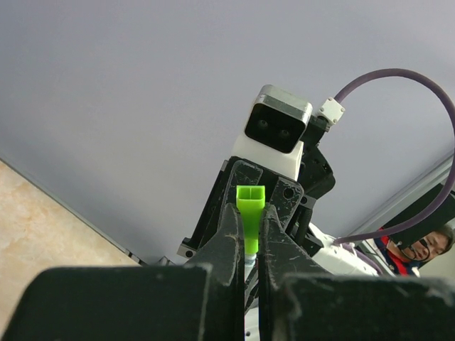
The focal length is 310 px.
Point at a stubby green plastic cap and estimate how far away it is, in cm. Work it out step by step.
Location: (249, 193)
Edge pixels: (250, 185), (250, 253)
Apparent size = 253 - 185 = 68 px
True size ≈ 3.2 cm
Depth = focal length × true size / apparent size = 310 × 3.2 / 68 = 14.6 cm
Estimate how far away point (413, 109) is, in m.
0.715
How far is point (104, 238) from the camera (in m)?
0.671
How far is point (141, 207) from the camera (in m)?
0.732
